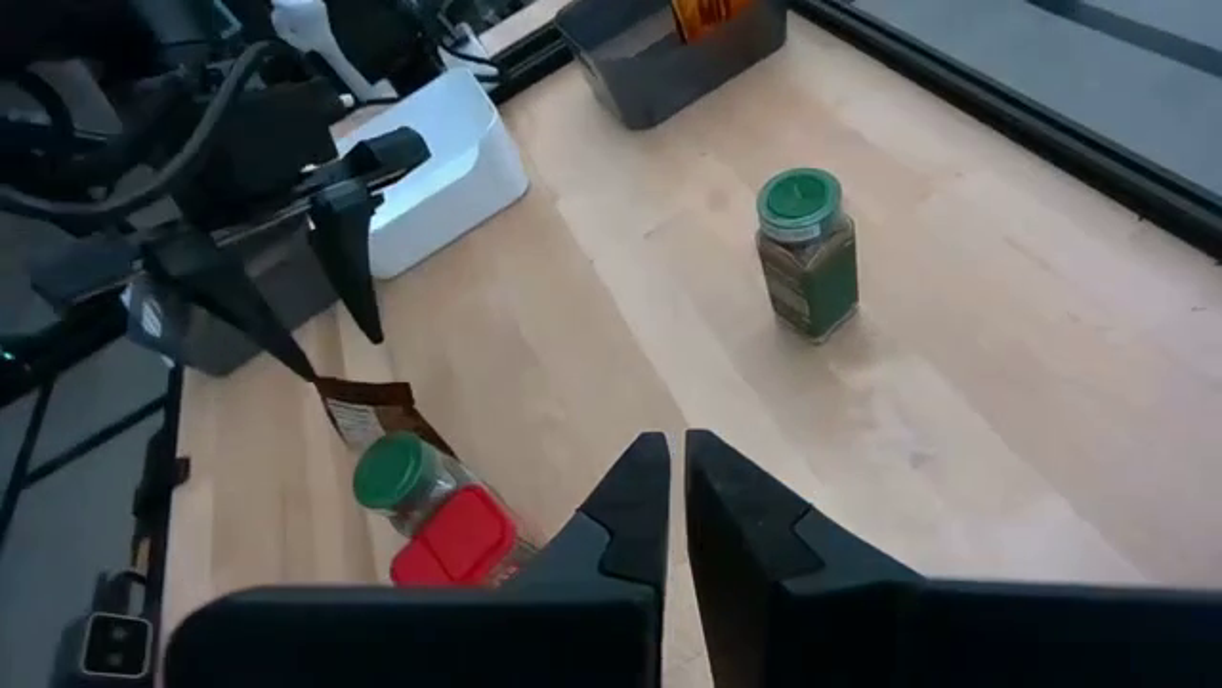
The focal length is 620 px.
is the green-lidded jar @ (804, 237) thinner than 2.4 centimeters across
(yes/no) No.
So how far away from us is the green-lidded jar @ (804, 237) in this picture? From the viewpoint of this photo, the green-lidded jar @ (804, 237) is 32 centimeters away.
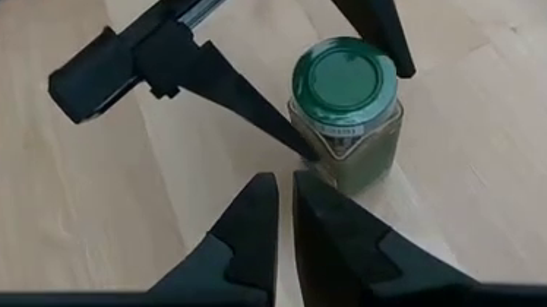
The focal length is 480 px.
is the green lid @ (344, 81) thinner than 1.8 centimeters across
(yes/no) No.
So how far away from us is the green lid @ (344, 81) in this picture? From the viewpoint of this photo, the green lid @ (344, 81) is 20 centimeters away.
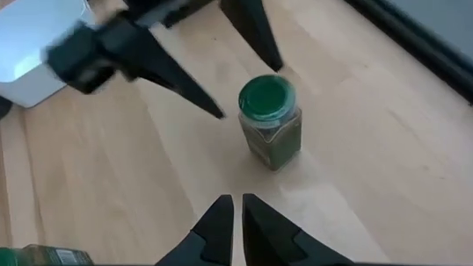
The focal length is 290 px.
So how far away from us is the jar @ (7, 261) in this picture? From the viewpoint of this photo, the jar @ (7, 261) is 23 centimeters away.
